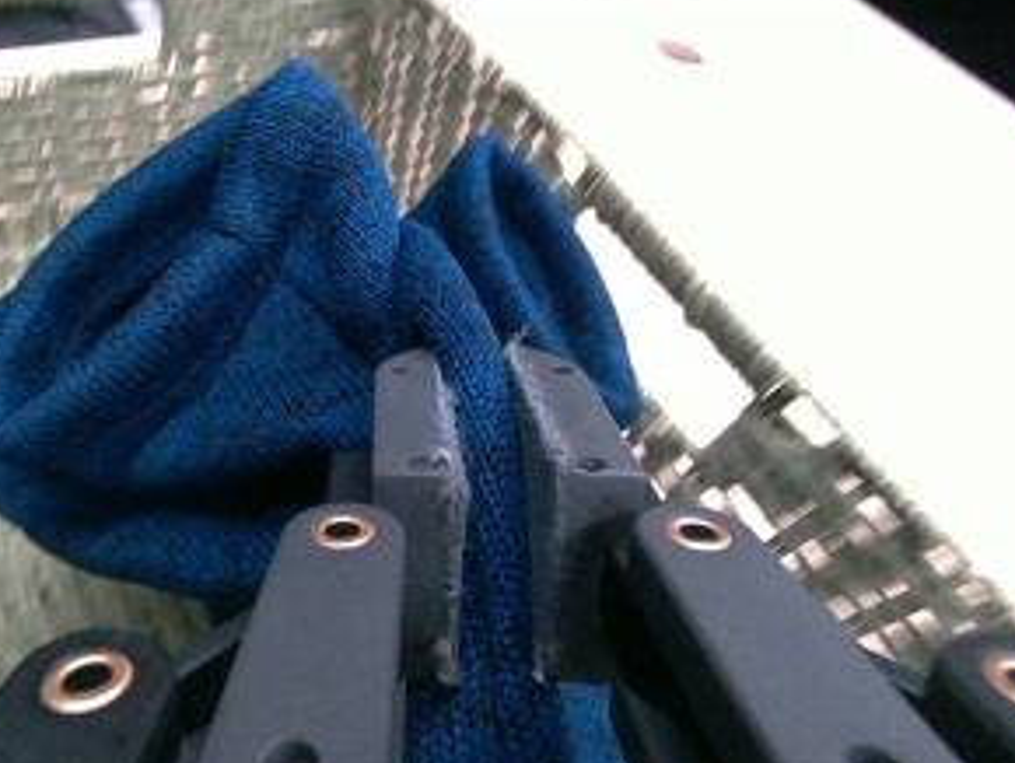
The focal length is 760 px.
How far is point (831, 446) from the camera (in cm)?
19.0
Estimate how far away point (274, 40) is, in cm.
31.6
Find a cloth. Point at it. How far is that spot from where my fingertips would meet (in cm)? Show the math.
Where the fingertips would meet: pixel (471, 414), depth ≈ 11.4 cm
Cloth: pixel (141, 404), depth ≈ 11.4 cm
Ahead = object depth − fingertip depth = 11.4 − 11.4 = 0.0 cm
Right of the fingertips ≈ -4.9 cm
Down from the fingertips ≈ -0.1 cm
Total distance = √(ahead² + right² + down²) = √(0.0² + (-4.9)² + (-0.1)²) = 4.9 cm
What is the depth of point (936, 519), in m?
0.18
